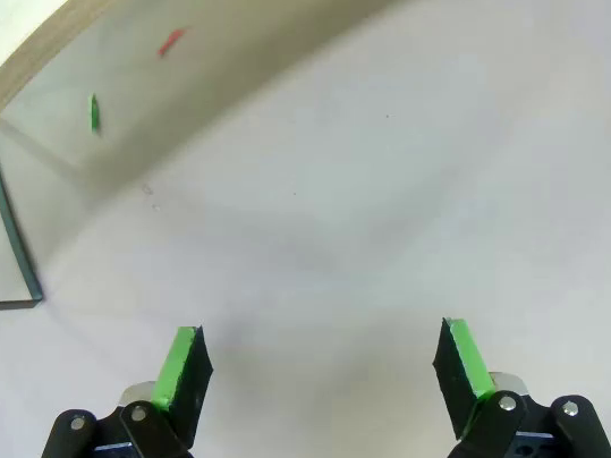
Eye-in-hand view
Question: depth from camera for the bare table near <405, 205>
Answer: 23.2 cm

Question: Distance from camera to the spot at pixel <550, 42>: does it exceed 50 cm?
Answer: no

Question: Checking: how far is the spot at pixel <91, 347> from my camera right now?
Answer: 25.3 cm

